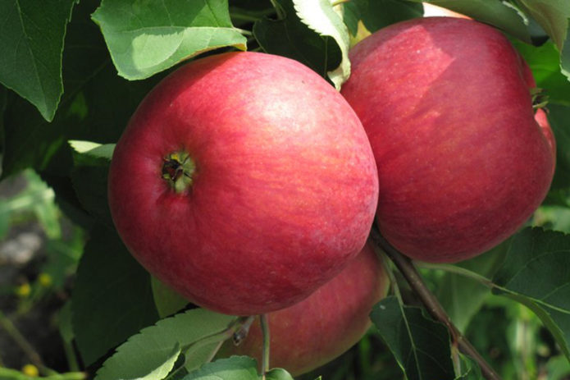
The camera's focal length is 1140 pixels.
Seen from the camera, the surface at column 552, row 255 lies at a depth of 418 millimetres.
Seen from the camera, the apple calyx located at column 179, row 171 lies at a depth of 330 millimetres.
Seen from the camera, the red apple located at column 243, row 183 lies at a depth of 323 millimetres.
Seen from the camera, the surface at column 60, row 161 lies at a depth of 437 millimetres.
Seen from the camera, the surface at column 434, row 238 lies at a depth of 376 millimetres.
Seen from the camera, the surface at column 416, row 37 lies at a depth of 378 millimetres.
